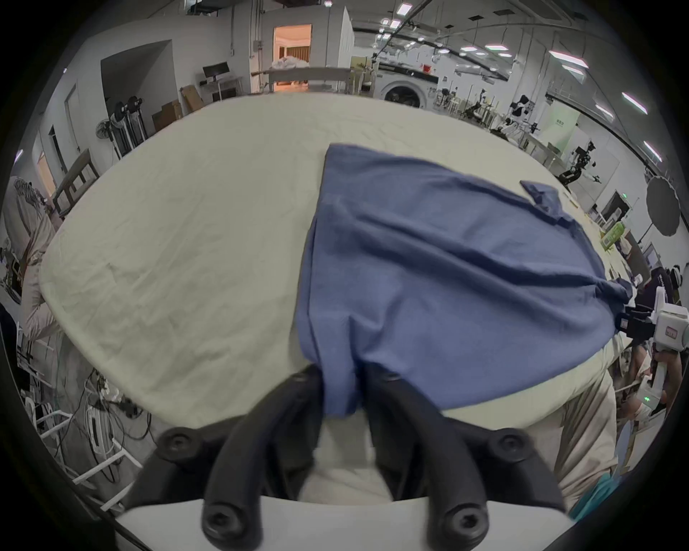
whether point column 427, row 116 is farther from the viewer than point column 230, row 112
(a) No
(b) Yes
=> (b)
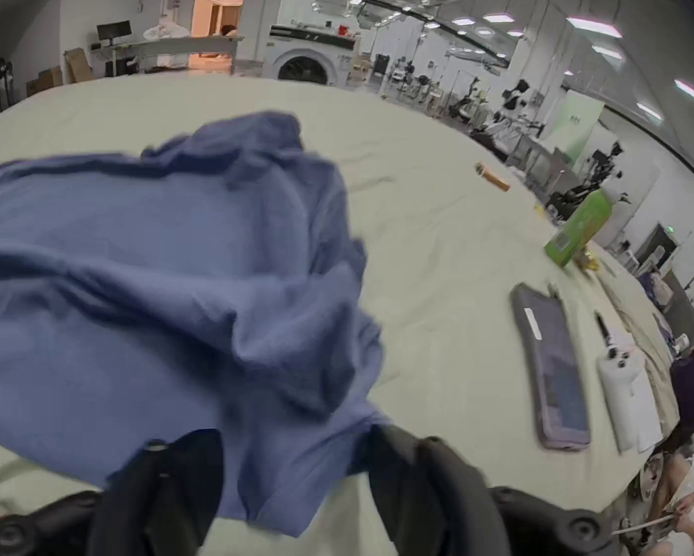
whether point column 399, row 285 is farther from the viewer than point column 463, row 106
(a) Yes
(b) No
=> (b)
